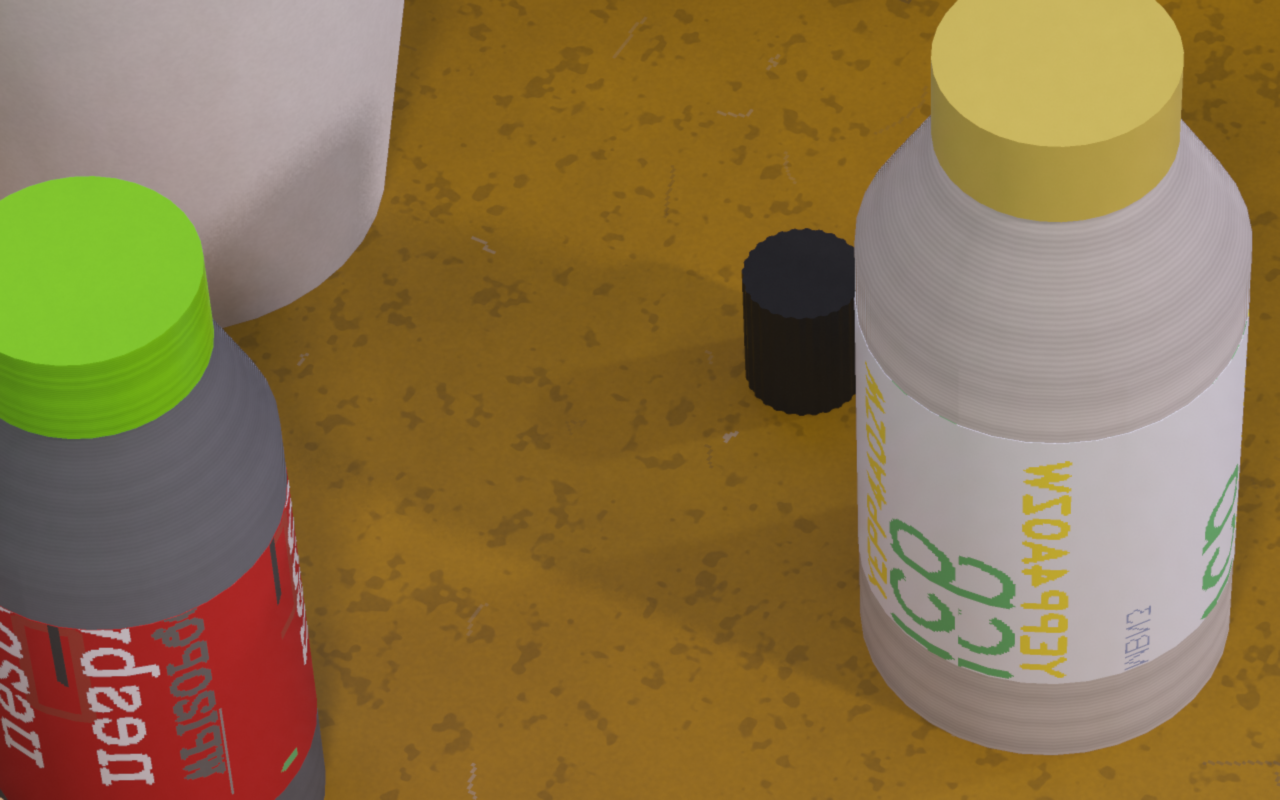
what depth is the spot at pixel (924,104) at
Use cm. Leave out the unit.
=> 82.9
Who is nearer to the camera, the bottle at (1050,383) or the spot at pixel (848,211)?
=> bottle at (1050,383)
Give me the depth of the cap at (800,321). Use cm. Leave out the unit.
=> 77.7
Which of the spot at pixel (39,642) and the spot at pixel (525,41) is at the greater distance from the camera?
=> spot at pixel (525,41)
